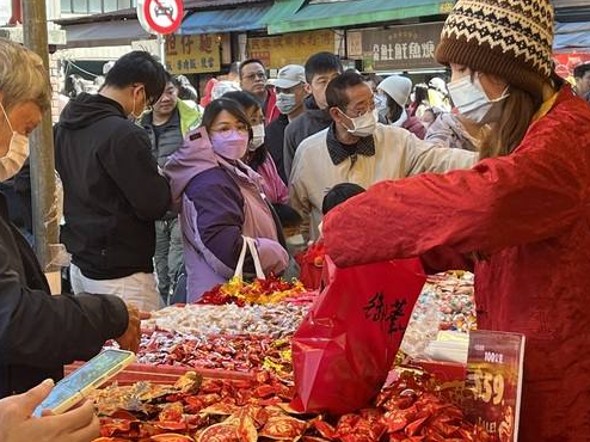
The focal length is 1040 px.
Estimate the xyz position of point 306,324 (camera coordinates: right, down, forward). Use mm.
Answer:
(29, 263, 2644)

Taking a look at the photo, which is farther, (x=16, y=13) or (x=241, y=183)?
(x=16, y=13)

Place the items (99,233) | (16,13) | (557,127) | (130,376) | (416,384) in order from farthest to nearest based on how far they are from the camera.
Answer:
(16,13)
(99,233)
(130,376)
(416,384)
(557,127)

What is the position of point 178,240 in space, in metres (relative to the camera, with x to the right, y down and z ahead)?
(-0.83, 0.14, 7.40)

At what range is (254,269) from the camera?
505 cm

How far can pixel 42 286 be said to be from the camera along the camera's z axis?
2752 millimetres

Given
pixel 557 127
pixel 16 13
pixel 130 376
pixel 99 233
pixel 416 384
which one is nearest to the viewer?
pixel 557 127

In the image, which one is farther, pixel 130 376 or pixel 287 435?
pixel 130 376

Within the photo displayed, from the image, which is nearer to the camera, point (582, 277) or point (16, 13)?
point (582, 277)

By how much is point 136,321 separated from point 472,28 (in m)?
1.18

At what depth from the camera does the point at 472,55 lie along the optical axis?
2.49 m

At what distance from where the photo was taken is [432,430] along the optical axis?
2.49 m

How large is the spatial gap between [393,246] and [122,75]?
285 centimetres

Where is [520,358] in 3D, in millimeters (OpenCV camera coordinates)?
(510, 313, 2371)

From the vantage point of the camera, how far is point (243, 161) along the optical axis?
5.65 m

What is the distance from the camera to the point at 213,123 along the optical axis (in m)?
5.05

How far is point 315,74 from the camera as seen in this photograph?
7.43 meters

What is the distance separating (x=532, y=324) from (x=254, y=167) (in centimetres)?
384

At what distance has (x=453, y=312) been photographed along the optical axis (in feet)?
14.8

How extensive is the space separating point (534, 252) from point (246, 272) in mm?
2763

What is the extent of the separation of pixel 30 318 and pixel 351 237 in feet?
2.58

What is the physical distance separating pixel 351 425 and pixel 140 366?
46.5 inches

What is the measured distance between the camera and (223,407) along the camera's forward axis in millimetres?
2775
